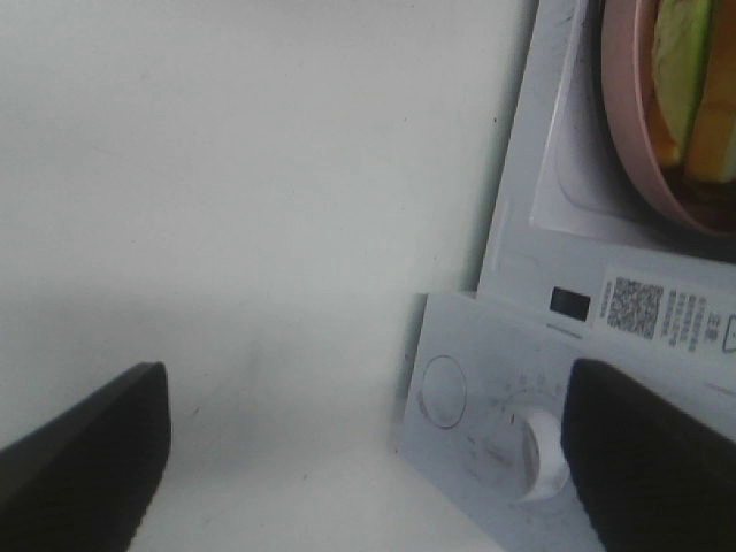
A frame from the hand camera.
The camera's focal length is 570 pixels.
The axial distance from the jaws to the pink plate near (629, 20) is 0.191 m.
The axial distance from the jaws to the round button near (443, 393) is 0.153 m.
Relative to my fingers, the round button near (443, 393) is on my right.
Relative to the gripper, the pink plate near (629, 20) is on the right.
